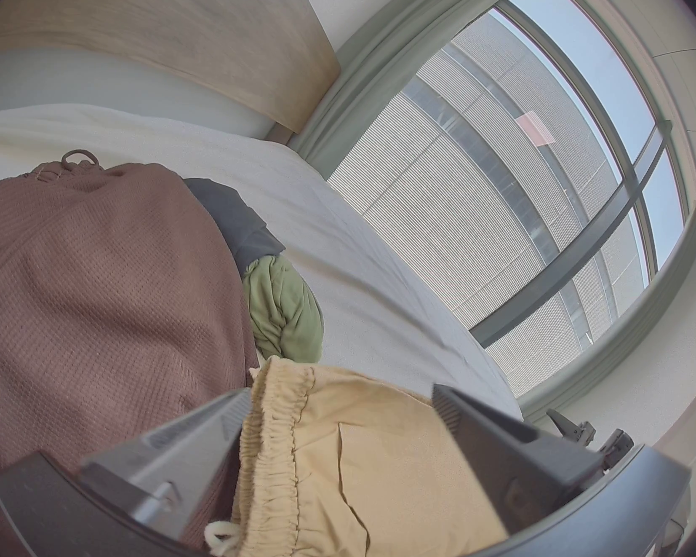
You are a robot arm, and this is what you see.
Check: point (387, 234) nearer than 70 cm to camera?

no

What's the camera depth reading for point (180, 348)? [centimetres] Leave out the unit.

10.5

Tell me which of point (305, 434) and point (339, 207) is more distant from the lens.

point (339, 207)

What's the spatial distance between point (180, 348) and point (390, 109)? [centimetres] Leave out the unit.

127.5

